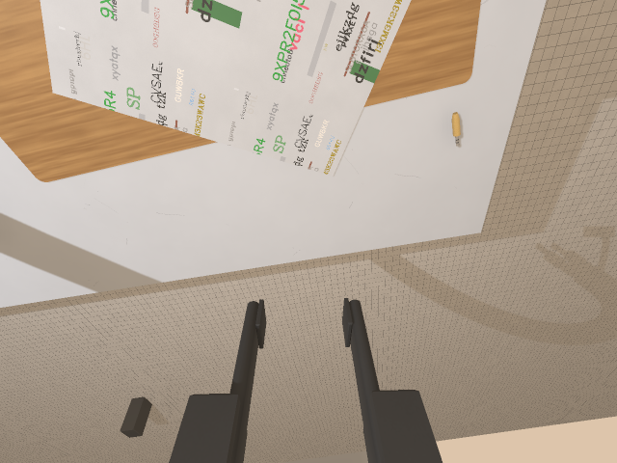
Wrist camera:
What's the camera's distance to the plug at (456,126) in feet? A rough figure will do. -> 1 ft
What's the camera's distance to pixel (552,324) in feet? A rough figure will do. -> 7 ft
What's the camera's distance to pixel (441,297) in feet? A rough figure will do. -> 6 ft
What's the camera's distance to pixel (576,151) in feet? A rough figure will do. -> 4 ft
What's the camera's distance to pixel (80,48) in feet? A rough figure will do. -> 1 ft
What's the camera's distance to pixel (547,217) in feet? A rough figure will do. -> 5 ft
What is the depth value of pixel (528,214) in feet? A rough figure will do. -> 5 ft
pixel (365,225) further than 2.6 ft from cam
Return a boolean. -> False
